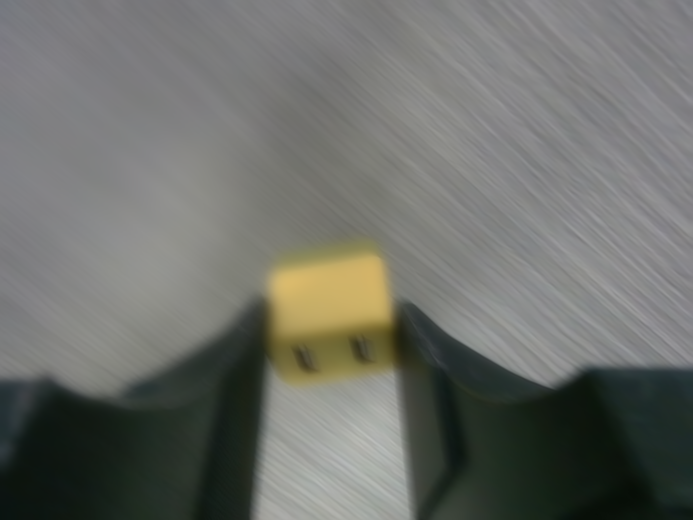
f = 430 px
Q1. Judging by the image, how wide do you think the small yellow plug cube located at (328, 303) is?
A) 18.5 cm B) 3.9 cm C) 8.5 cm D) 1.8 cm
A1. B)

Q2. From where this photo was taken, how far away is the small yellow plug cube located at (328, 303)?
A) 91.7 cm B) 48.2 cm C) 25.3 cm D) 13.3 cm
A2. D)

